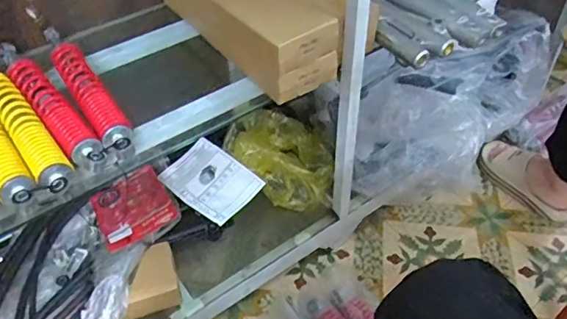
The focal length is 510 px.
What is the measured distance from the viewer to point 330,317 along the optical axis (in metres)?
0.971

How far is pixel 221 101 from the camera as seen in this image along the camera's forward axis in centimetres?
75.9

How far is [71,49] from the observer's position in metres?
0.801

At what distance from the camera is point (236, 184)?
107.7cm

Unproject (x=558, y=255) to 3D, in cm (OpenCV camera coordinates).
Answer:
(59.6, 20.8, 110.5)

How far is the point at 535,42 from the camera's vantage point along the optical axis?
3.836 ft

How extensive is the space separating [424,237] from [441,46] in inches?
19.34

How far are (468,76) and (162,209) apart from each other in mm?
701

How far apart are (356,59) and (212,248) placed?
0.562 meters

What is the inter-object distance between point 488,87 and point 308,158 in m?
0.445

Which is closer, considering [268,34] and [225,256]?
[268,34]

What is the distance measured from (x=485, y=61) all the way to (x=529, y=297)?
505 mm

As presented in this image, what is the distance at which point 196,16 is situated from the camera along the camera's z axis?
85.2 cm

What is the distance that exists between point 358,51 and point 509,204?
2.140 feet

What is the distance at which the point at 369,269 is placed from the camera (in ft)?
3.595

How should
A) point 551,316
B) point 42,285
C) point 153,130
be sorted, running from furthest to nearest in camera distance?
point 551,316
point 42,285
point 153,130

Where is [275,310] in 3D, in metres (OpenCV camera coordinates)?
(-0.016, 0.304, 1.026)

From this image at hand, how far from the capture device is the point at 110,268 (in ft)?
2.865

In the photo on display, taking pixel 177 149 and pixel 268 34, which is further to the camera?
pixel 177 149

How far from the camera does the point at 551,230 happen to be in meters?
1.146

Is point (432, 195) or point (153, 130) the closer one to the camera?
point (153, 130)

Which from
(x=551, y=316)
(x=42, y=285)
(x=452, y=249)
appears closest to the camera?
(x=42, y=285)

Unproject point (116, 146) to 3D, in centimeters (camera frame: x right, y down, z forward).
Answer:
(-21.8, -1.7, 66.5)
